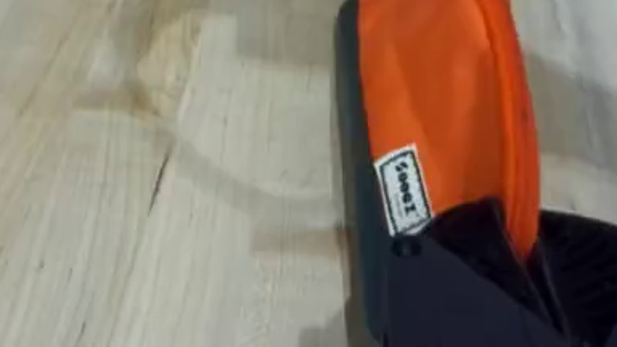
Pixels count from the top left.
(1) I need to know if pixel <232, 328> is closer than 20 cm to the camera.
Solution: No
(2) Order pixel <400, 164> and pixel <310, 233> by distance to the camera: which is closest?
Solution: Pixel <400, 164>
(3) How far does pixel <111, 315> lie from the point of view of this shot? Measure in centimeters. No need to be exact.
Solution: ~24 cm
